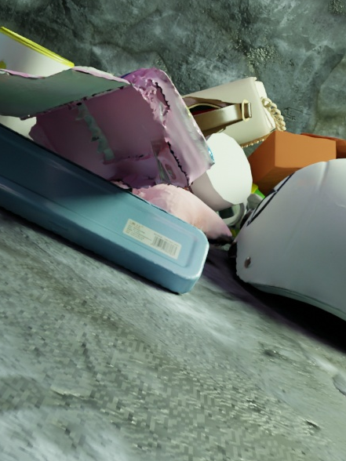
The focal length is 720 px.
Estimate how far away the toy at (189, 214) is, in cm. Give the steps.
Endpoints: (142, 187), (230, 242)
Real size ≈ 9.6 cm
Size in the image = √((230 − 142)² + (242 − 187)²) = 104 px
Distance from the camera = focal length × real size ÷ size in the image = 720 × 9.6 ÷ 104 = 66.5 cm
